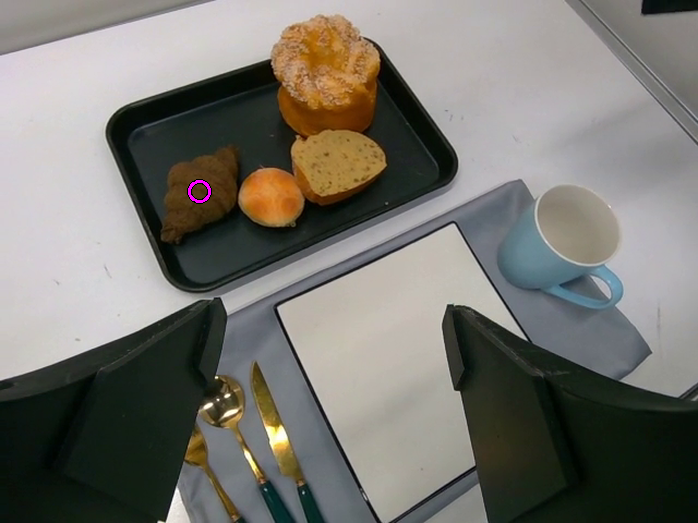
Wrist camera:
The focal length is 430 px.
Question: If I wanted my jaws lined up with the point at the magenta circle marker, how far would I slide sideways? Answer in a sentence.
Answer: The side offset from the fingertips to the point at the magenta circle marker works out to 14.1 cm left.

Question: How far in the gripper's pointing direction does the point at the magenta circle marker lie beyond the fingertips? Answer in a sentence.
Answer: Moving straight along its axis, the tool tip reaches the level of the point at the magenta circle marker after 23.6 cm.

